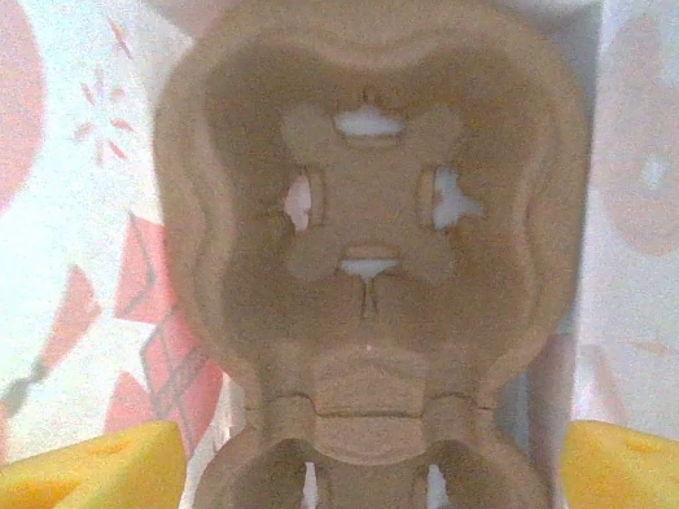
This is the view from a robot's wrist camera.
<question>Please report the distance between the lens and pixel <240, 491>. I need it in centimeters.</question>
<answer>14.6 cm</answer>
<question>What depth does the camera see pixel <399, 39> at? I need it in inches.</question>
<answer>4.6 in</answer>
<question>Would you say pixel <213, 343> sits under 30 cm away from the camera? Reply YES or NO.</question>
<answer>YES</answer>
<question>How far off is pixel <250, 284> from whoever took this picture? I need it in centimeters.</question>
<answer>14.1 cm</answer>
